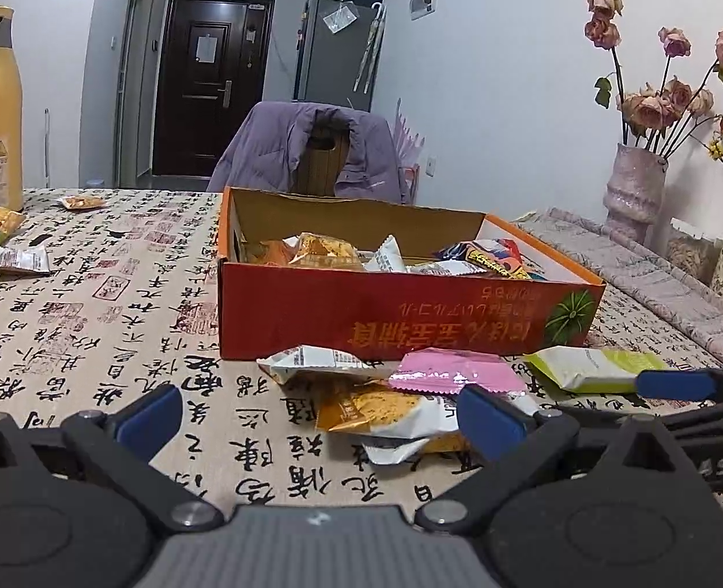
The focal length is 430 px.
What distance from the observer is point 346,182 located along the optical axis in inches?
50.51

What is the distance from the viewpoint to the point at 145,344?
0.271 m

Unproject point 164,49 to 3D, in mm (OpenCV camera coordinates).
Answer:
(-2070, -2631, 3743)

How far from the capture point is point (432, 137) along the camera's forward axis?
2.043m

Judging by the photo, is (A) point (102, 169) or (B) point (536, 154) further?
(A) point (102, 169)

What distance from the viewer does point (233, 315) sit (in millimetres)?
262

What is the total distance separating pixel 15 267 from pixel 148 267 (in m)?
0.136

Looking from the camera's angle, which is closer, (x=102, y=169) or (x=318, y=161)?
(x=318, y=161)

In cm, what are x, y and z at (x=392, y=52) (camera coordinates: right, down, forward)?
(23.8, -160.9, 257.4)

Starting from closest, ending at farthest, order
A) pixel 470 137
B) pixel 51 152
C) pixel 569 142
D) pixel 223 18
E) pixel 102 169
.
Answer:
pixel 569 142 → pixel 470 137 → pixel 51 152 → pixel 102 169 → pixel 223 18

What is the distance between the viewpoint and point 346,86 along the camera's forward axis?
291.1cm

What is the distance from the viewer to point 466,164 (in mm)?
1736

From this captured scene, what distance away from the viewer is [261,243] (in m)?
0.469

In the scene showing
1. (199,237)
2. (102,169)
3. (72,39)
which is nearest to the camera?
(199,237)

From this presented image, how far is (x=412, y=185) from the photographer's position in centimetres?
222.2

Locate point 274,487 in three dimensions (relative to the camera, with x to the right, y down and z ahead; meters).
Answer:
(-0.040, 0.092, 0.188)

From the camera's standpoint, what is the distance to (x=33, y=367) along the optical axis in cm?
21.4

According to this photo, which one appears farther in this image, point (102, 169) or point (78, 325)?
point (102, 169)

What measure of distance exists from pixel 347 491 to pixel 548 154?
4.314 ft

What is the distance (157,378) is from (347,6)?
3.207 m

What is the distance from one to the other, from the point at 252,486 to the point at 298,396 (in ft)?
0.255

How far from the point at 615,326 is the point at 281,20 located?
4.759 m

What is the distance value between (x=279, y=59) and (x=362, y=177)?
371.5 cm
